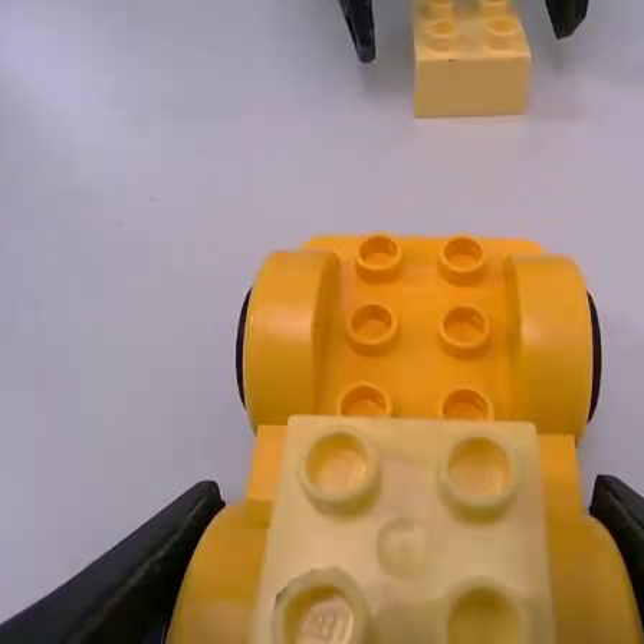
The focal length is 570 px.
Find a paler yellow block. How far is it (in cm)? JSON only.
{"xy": [470, 40], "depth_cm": 15.6}
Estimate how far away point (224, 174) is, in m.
0.157
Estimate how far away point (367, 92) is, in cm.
17.7
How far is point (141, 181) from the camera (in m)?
0.156
